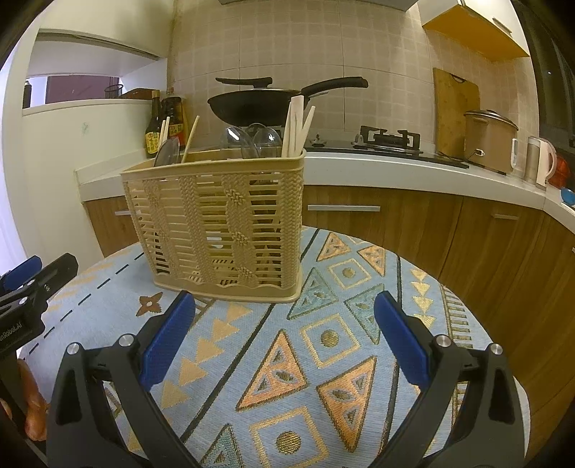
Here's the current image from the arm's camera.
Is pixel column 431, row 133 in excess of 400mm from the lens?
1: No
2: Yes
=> 2
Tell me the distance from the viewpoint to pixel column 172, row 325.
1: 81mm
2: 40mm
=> 1
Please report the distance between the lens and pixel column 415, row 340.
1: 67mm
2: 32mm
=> 1
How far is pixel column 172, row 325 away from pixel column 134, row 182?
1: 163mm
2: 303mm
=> 1
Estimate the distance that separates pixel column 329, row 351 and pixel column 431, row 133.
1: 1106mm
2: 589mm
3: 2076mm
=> 1
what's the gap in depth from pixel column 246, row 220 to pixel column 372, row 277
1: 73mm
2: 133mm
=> 1
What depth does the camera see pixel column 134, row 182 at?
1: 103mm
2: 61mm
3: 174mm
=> 3
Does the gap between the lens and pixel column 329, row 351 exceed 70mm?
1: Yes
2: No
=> 1
